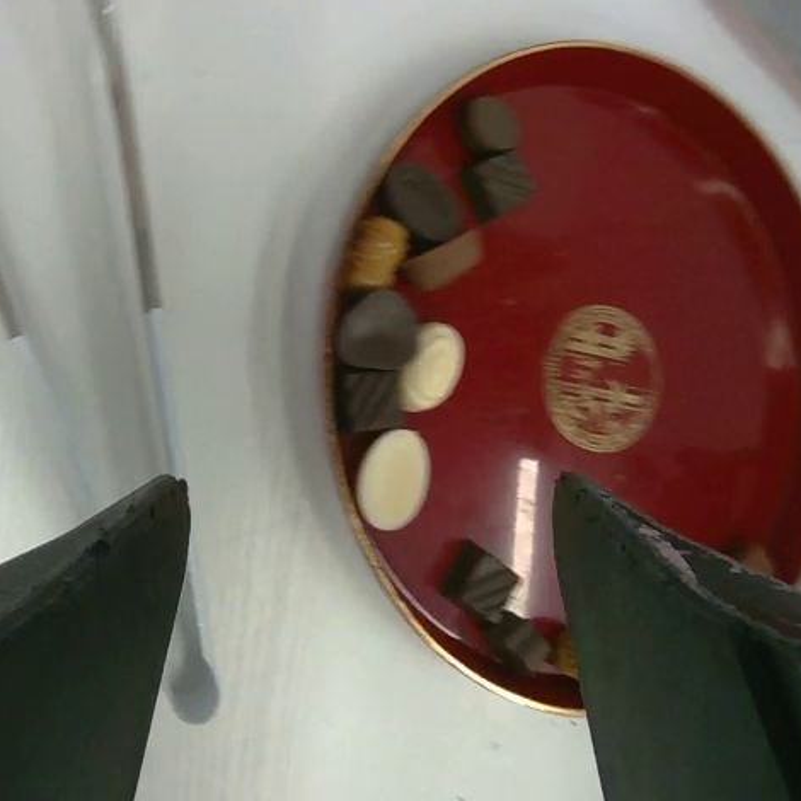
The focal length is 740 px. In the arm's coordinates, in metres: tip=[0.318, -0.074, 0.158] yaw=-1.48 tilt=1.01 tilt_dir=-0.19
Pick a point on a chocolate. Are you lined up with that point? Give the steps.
Chocolate: pixel (418, 200)
Spot straight below the gripper: (217, 468)
Offset right in the picture: about 0.074 m
Offset up in the picture: about 0.107 m
Picture right, in the arm's axes = (cos(yaw), sin(yaw)) = (cos(-1.48), sin(-1.48)) = (0.091, -0.996)
Picture up, in the arm's axes = (-sin(yaw), cos(yaw)) = (0.996, 0.091)
Move = offset right * picture right + offset up * picture up = 0.074 * (0.091, -0.996) + 0.107 * (0.996, 0.091) = (0.113, -0.064) m
Target = tip + move = (0.318, -0.074) + (0.113, -0.064) = (0.431, -0.138) m
Distance to move = sqrt(0.113^2 + (-0.064)^2) = 0.130 m
Lined up (within 0.02 m)? 0.130 >= 0.02, so no
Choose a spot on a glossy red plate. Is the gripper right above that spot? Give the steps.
Glossy red plate: pixel (639, 311)
Spot straight below the gripper: (217, 468)
Offset right in the picture: about 0.208 m
Offset up in the picture: about 0.073 m
Picture right, in the arm's axes = (cos(yaw), sin(yaw)) = (cos(-1.48), sin(-1.48)) = (0.091, -0.996)
Picture up, in the arm's axes = (-sin(yaw), cos(yaw)) = (0.996, 0.091)
Move = offset right * picture right + offset up * picture up = 0.208 * (0.091, -0.996) + 0.073 * (0.996, 0.091) = (0.092, -0.201) m
Target = tip + move = (0.318, -0.074) + (0.092, -0.201) = (0.410, -0.275) m
Distance to move = sqrt(0.092^2 + (-0.201)^2) = 0.221 m
Lined up (within 0.02 m)? 0.221 >= 0.02, so no
